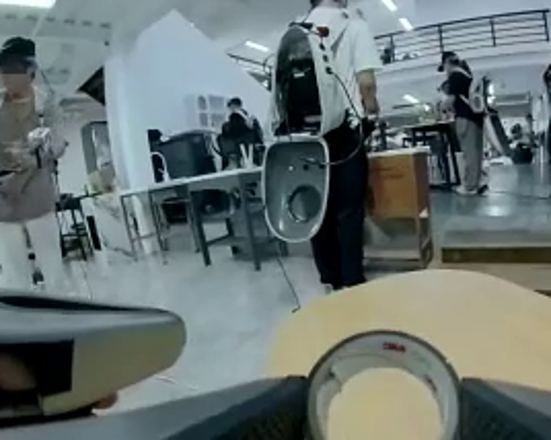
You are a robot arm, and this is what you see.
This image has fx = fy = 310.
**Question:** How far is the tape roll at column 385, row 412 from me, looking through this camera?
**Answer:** About 0.31 m

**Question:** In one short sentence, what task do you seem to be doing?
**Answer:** I seem to be gripping a roll of tape, either to pick it up or to put it down.

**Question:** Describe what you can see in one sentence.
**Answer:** A roll of tape sits between dark gripper jaws over a pale, rounded surface, with several people, tables and equipment in a bright, white-floored workspace beyond.

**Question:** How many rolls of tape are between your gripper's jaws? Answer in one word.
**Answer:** One

